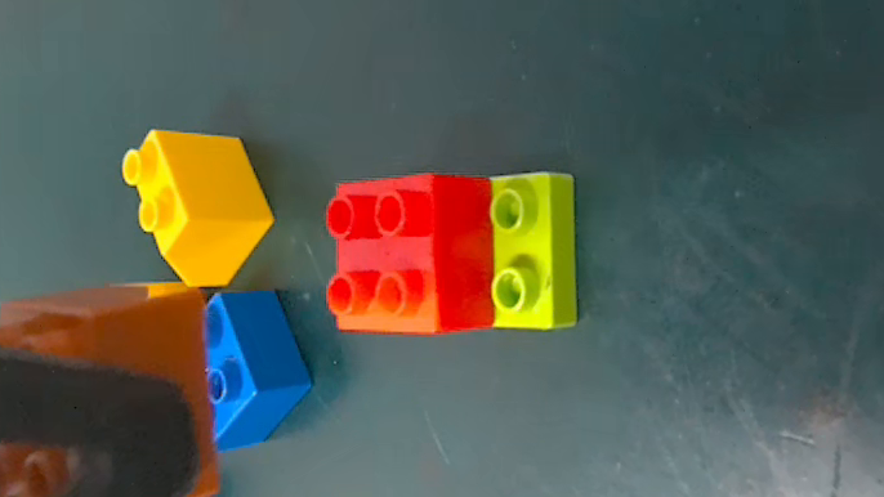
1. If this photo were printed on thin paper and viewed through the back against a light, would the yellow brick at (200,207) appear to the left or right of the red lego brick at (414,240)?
Right.
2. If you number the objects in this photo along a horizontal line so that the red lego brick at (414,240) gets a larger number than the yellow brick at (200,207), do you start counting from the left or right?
Left.
